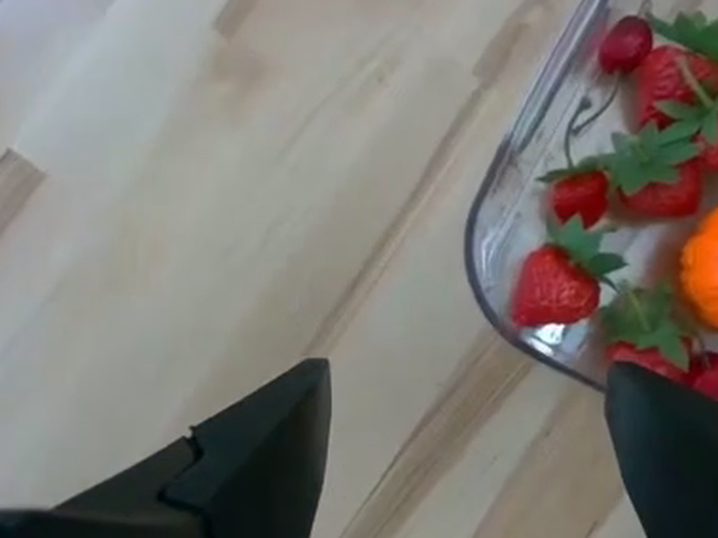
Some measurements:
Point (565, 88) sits 26.0 centimetres from the camera.
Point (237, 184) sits 27.5 centimetres from the camera.
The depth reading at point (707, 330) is 24.2 centimetres.
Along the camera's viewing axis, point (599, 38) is 26.0 centimetres out.
